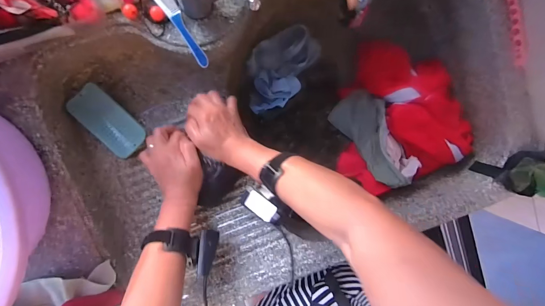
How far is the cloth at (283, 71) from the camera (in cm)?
60.8
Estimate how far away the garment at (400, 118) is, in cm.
62.1
